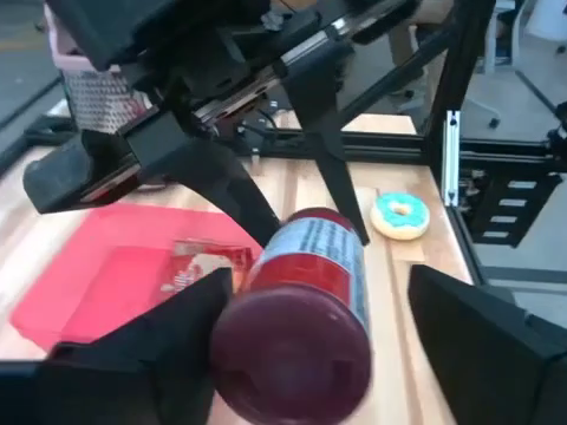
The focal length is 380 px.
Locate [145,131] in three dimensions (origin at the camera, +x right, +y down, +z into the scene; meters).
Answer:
(-0.054, -0.032, 0.152)

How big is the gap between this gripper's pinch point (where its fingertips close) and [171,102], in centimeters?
9.5

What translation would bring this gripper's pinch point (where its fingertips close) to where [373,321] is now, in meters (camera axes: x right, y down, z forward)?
(0.093, 0.106, 0.331)

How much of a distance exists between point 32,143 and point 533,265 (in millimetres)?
1989

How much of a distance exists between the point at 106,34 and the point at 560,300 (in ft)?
6.505

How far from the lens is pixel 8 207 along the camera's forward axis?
588 mm

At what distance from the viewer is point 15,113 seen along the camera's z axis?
2.800m

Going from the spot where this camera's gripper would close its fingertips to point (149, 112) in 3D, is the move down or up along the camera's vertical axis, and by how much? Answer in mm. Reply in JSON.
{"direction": "up", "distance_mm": 59}

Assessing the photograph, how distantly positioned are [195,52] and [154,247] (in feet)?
1.387

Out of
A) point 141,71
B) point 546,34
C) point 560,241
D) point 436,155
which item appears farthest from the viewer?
point 546,34

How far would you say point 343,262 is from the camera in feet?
0.313

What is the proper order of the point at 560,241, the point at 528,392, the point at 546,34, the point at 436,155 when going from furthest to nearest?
the point at 546,34 > the point at 560,241 > the point at 436,155 > the point at 528,392

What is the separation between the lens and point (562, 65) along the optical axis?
11.527 feet

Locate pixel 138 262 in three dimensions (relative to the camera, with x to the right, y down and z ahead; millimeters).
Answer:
(-190, 66, 504)

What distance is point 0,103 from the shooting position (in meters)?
2.935

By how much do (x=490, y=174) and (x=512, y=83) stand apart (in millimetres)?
3250

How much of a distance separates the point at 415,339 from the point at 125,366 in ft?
1.387

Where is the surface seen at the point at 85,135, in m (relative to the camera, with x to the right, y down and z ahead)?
(-0.078, -0.030, 0.152)

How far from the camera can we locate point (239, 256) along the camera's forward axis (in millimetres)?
487

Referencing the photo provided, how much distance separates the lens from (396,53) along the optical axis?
2.574m

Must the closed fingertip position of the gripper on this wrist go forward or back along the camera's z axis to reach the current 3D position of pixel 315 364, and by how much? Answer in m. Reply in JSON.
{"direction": "back", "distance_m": 0.033}

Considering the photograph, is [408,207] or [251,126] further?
[251,126]

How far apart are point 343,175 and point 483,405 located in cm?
10.2

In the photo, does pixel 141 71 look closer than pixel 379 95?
Yes

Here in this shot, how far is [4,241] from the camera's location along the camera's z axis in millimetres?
532

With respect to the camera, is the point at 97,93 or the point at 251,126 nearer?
the point at 97,93

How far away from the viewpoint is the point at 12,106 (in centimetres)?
289.0
